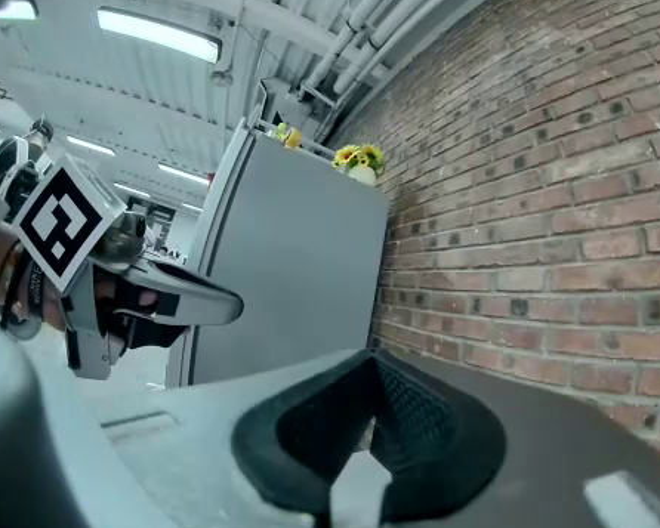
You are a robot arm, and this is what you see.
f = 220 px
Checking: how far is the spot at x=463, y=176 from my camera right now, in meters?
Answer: 0.550
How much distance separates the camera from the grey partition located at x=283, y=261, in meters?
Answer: 0.605
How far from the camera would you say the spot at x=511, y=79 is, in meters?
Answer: 0.400
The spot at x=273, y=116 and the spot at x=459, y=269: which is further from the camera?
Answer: spot at x=273, y=116
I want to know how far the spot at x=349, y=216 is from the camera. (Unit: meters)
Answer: 0.693
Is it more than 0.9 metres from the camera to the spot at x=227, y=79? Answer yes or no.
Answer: yes
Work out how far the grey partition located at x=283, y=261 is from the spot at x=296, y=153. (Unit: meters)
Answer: 0.316
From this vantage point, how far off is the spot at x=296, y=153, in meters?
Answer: 0.615
